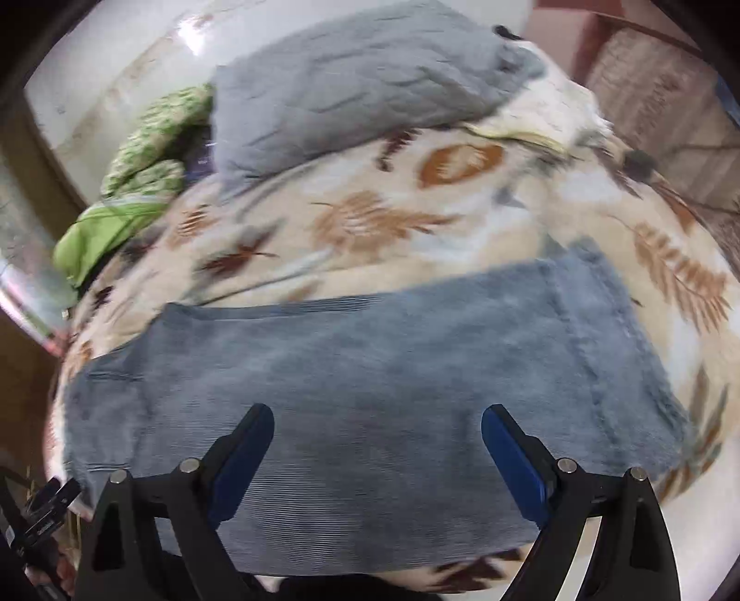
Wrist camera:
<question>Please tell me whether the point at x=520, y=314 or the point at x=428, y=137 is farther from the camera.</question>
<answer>the point at x=428, y=137</answer>
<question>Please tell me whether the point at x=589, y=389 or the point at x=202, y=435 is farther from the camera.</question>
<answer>the point at x=202, y=435</answer>
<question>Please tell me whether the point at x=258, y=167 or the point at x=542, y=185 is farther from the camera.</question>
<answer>the point at x=258, y=167</answer>
